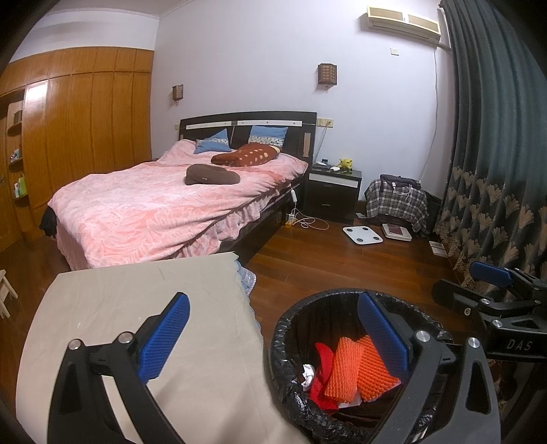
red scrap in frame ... Yes.
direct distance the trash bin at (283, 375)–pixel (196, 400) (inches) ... 5.1
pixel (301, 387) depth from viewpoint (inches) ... 8.1
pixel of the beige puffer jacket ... Beige puffer jacket not found.
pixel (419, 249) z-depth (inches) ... 58.6
